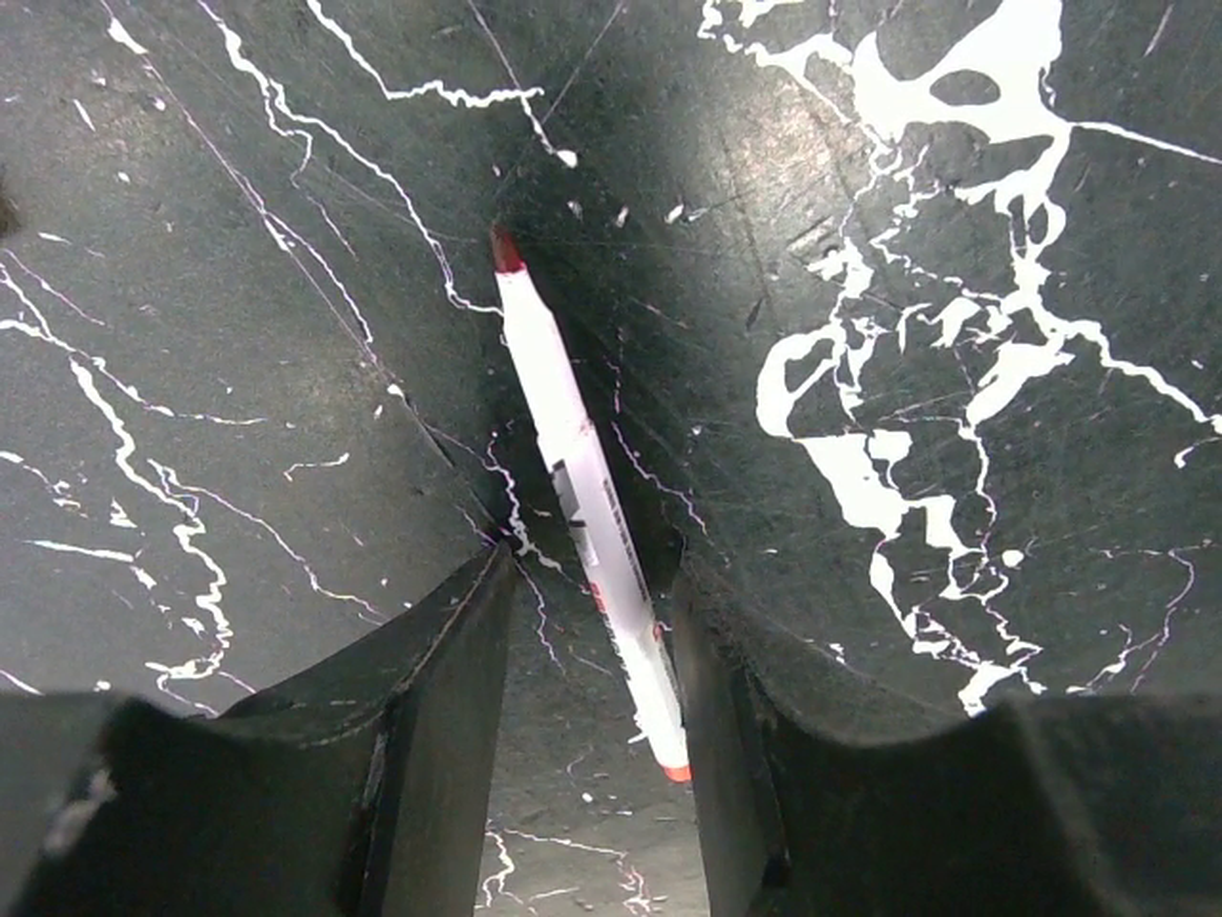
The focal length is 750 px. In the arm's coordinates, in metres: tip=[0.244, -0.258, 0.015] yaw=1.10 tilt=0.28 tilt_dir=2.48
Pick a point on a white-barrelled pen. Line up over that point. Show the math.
White-barrelled pen: pixel (569, 447)
Going straight down, the gripper lands at: (588, 558)
Offset right in the image ≈ -0.004 m
Offset up in the image ≈ 0.032 m
Image right, in the arm's axes = (cos(yaw), sin(yaw)) = (cos(1.10), sin(1.10)) = (0.454, 0.891)
Image up, in the arm's axes = (-sin(yaw), cos(yaw)) = (-0.891, 0.454)
Move = offset right × image right + offset up × image up = -0.004 × (0.454, 0.891) + 0.032 × (-0.891, 0.454) = (-0.030, 0.011) m
Target = tip + move = (0.244, -0.258) + (-0.030, 0.011) = (0.214, -0.247) m
Length of the move = √((-0.030)² + 0.011²) = 0.032 m
Lined up before moving (within 0.02 m)? 0.032 ≥ 0.02, so no
